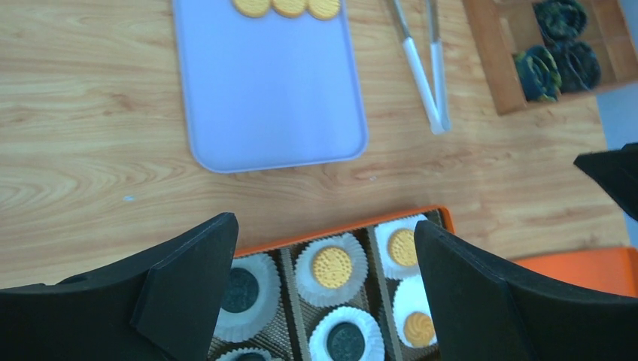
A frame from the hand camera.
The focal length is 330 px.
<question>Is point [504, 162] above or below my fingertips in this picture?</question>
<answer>above</answer>
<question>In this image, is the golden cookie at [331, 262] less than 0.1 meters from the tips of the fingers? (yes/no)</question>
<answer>no</answer>
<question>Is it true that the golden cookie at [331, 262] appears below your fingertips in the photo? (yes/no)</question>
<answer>yes</answer>
